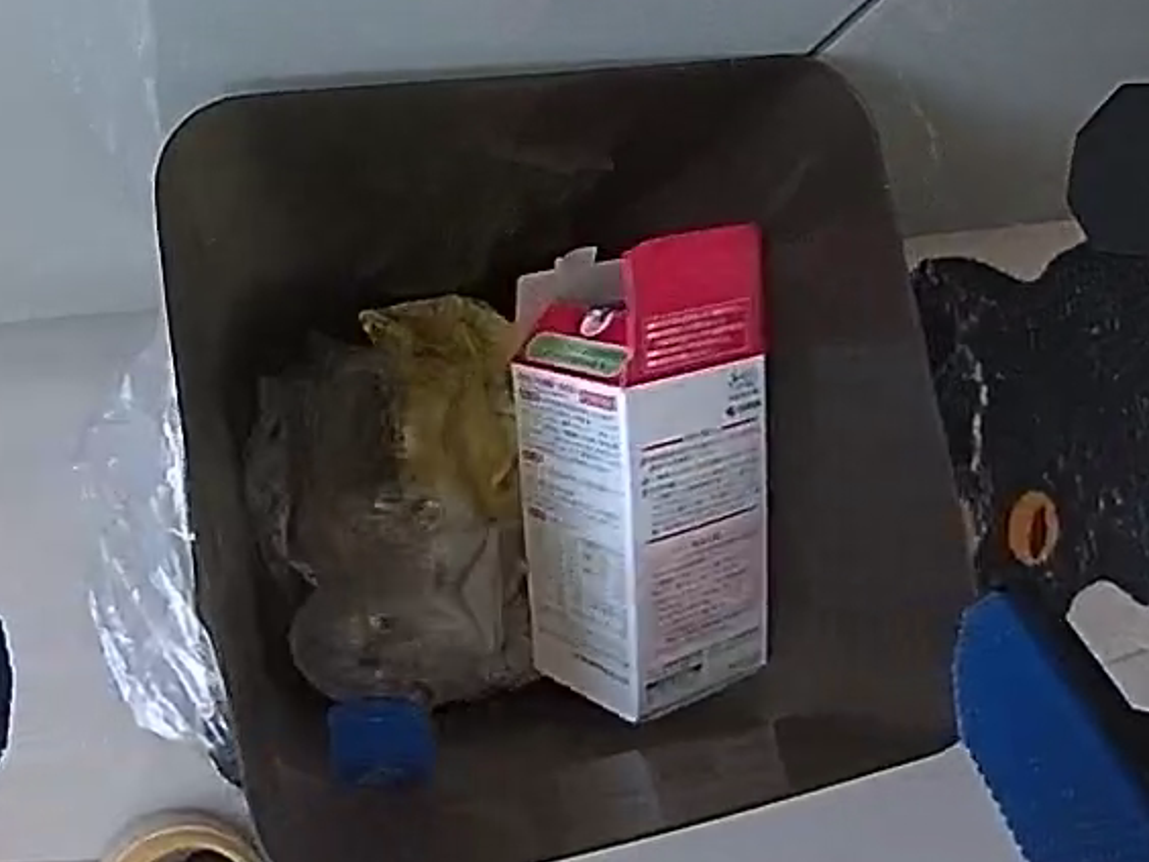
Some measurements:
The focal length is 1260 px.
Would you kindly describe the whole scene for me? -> The photo looks down into a dark, rounded-corner bin holding some discarded packaging, including an open box and a clear plastic bottle beside a yellowish wrapper. Crinkled clear plastic hangs outside the bin on the left, and part of a black and blue gripper shows on the right. The surroundings are mostly pale grey and white.
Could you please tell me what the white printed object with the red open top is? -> It is an open cardboard box.
Looking at the picture, what's the actual width of the carton near <654, 473> (centimetres)? Just the number. -> 7.9
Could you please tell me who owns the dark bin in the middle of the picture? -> I'm sorry, but the photo doesn't show who owns the bin.
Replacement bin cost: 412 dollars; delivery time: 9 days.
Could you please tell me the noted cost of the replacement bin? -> The replacement bin is noted as costing 412 dollars.
